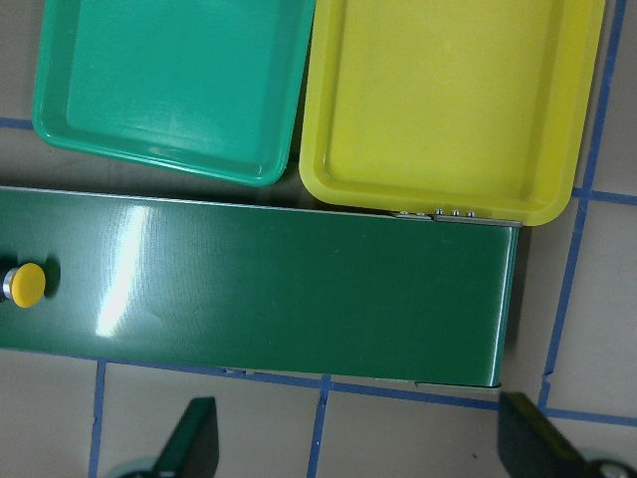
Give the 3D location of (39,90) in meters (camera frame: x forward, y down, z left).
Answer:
(0.443, -0.141, 0.276)

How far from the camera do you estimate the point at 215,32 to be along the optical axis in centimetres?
45.3

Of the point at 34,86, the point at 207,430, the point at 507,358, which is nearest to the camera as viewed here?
the point at 207,430

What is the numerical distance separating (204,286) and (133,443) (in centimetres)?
23.3

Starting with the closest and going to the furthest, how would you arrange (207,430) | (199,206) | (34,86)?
1. (207,430)
2. (199,206)
3. (34,86)

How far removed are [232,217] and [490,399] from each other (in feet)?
1.116

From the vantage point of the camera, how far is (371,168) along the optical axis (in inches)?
18.50

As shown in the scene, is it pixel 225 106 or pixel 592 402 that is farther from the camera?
pixel 592 402

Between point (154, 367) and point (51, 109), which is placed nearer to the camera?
point (51, 109)

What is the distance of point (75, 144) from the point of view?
44.6 centimetres

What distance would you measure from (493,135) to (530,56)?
84 millimetres

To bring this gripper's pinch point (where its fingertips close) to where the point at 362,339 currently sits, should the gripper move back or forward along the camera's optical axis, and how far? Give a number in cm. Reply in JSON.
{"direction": "forward", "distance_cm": 26.1}

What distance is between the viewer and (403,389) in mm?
500

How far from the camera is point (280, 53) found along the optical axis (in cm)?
45.4

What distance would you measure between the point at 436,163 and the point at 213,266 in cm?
24.3

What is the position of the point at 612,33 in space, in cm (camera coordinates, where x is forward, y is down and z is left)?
(45.0, -19.9, -28.4)

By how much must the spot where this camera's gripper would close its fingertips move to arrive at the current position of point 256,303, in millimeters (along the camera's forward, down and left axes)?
(259, 1, 73)

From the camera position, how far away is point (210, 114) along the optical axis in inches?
18.28

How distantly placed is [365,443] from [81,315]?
1.062 feet

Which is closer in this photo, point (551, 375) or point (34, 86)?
point (34, 86)

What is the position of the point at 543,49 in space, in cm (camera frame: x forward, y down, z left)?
(45.2, -18.4, -21.6)

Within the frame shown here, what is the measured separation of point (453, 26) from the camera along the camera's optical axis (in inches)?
17.76

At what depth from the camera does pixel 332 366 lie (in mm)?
424

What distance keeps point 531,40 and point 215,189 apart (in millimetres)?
350

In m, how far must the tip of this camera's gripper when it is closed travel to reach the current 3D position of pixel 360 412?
0.371

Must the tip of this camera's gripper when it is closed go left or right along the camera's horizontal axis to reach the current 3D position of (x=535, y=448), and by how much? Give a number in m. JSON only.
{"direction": "right", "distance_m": 0.045}

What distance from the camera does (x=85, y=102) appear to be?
463mm
